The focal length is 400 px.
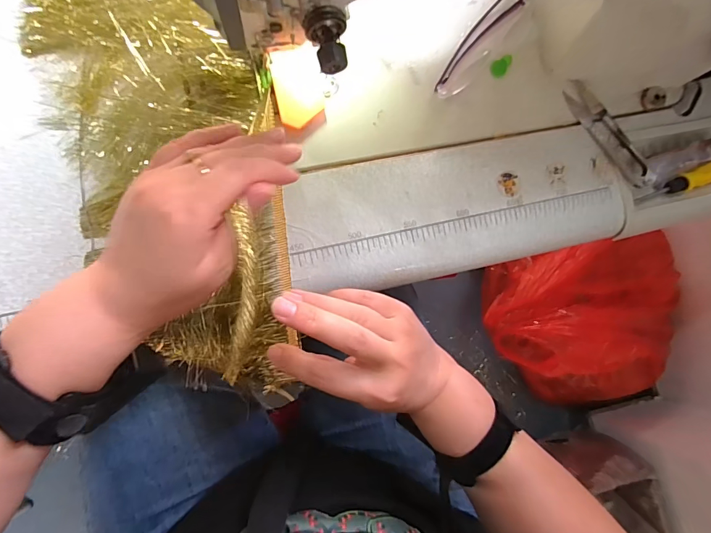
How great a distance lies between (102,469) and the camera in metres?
0.40

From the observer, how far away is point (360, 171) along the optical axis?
0.35 meters

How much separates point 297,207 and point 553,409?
3.490 ft

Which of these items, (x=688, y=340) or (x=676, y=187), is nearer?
(x=676, y=187)

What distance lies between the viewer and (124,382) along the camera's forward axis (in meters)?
0.27

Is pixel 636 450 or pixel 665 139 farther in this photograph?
pixel 636 450

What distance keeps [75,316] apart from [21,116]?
0.20 metres

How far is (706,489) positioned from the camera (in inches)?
30.63

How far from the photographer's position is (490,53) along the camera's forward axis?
0.37 m

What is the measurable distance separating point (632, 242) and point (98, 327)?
1.03 meters

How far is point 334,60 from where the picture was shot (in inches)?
8.90

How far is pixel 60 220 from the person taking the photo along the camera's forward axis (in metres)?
0.31

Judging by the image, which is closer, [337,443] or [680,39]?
[680,39]

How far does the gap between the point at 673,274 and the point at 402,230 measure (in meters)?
0.89

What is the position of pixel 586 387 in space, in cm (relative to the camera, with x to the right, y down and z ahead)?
(55.3, 29.0, 95.3)

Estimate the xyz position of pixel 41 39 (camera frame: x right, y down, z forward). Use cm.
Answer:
(-24.4, -17.6, 30.9)

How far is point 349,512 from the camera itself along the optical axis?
1.087 ft

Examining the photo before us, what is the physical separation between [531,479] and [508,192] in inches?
9.61

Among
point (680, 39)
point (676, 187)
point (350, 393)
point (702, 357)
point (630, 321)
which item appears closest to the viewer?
point (350, 393)

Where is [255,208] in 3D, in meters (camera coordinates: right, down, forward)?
(-0.057, -0.033, 0.228)

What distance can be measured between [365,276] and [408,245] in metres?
0.05

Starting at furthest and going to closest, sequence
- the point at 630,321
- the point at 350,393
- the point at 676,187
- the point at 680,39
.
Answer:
the point at 630,321
the point at 676,187
the point at 680,39
the point at 350,393

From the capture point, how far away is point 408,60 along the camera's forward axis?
0.36 metres
